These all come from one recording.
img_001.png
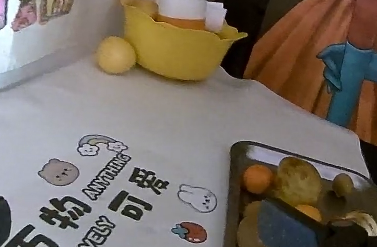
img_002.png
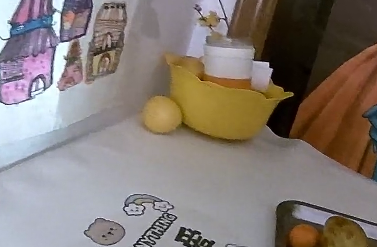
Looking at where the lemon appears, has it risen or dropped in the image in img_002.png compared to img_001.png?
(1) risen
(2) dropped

(2) dropped

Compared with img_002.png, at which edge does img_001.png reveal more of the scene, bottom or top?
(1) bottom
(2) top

(1) bottom

